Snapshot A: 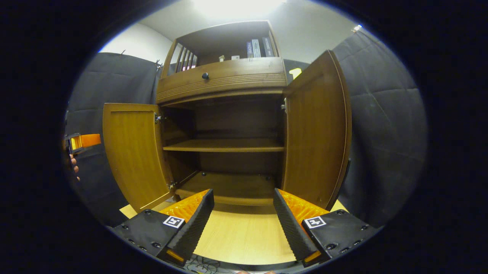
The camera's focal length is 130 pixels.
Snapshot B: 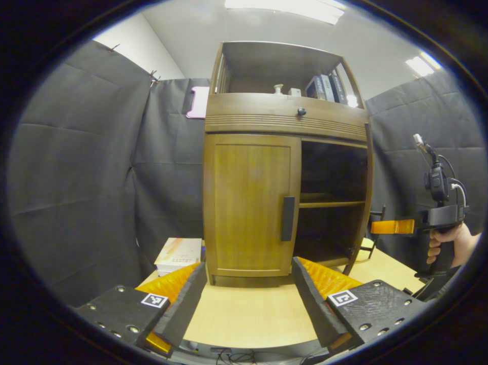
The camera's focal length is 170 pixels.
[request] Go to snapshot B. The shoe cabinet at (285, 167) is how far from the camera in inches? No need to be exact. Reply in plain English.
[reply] It's roughly 5 inches from the lens.
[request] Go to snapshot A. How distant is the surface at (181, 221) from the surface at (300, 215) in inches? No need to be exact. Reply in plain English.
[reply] I get 4 inches.
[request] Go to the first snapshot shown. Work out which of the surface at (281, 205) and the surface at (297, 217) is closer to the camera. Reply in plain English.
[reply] The surface at (297, 217) is closest.
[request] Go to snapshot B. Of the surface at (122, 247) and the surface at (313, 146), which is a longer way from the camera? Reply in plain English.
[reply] I'd go with the surface at (122, 247).
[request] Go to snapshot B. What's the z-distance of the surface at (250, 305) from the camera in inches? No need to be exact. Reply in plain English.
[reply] Its depth is about 5 inches.
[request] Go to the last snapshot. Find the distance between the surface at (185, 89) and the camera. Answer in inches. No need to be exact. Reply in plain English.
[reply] That's 11 inches.
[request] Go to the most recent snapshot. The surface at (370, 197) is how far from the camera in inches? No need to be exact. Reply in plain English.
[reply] 5 inches or so.
